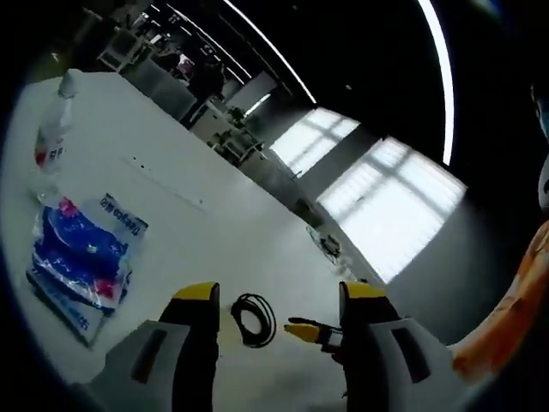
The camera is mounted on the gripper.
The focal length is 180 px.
Measured from the camera, the closer of the spot at pixel (325,154) and the spot at pixel (237,263) is the spot at pixel (237,263).
Measured from the camera, the closer of the spot at pixel (345,176) and the spot at pixel (398,220) is the spot at pixel (398,220).
Measured from the camera, the closer of the spot at pixel (275,135) and the spot at pixel (366,148) is the spot at pixel (366,148).
From the lens, the spot at pixel (239,233) is about 1.8 feet away.
Taking depth into account, the spot at pixel (275,135) and the spot at pixel (398,220) are 12.6 feet apart.
